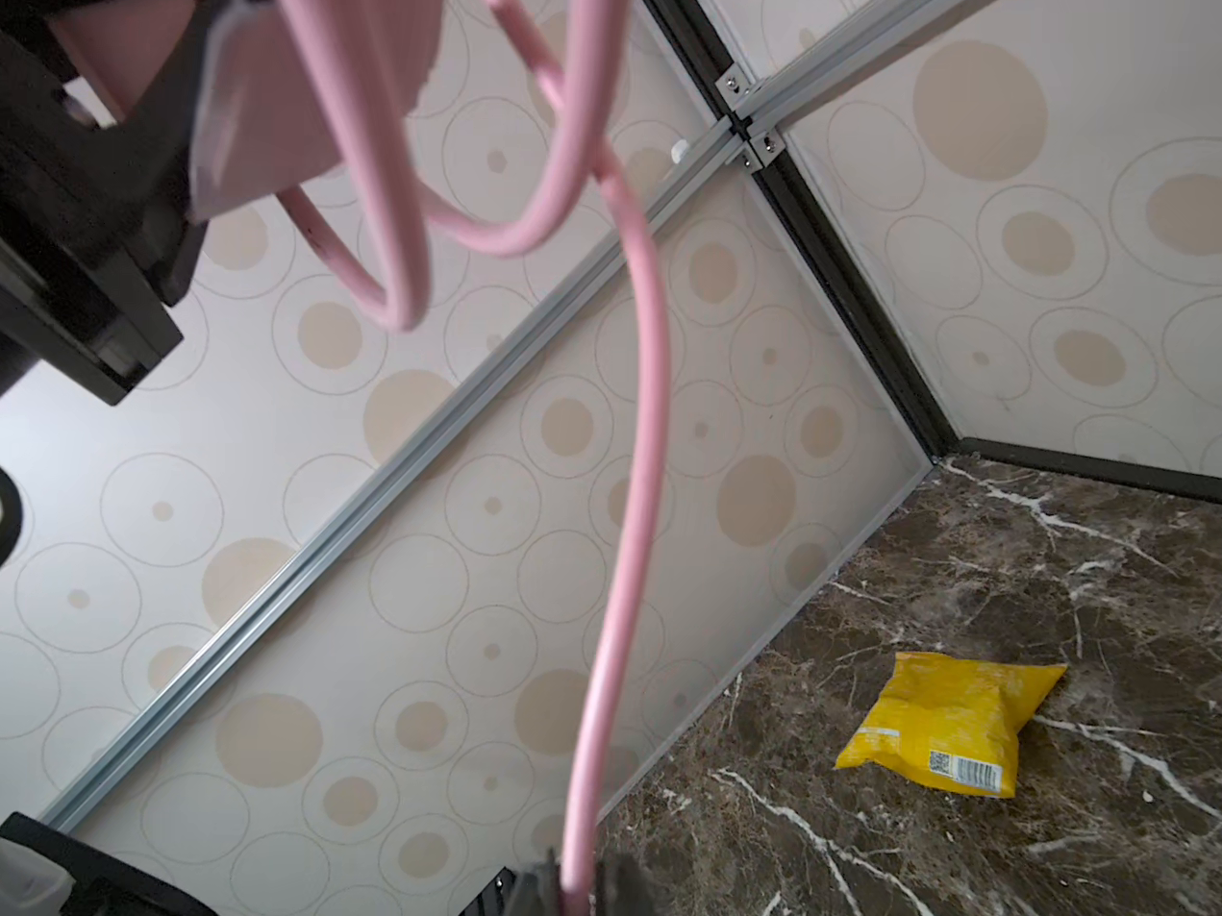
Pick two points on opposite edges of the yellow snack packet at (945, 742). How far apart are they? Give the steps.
Actual size ≈ 10.1 cm
Endpoints: (936, 787), (962, 659)
Size in pixels = √((962 - 936)² + (787 - 659)²) = 131 px
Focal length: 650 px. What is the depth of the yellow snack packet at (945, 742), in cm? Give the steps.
Distance from the camera = focal length · actual size / size in pixels = 650 · 10.1 / 131 = 50.1 cm
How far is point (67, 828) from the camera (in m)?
0.634
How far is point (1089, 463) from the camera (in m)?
0.618
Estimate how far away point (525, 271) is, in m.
0.658
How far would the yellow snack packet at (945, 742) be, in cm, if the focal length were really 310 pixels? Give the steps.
Distance from the camera = focal length · actual size / size in pixels = 310 · 10.1 / 131 = 23.9 cm
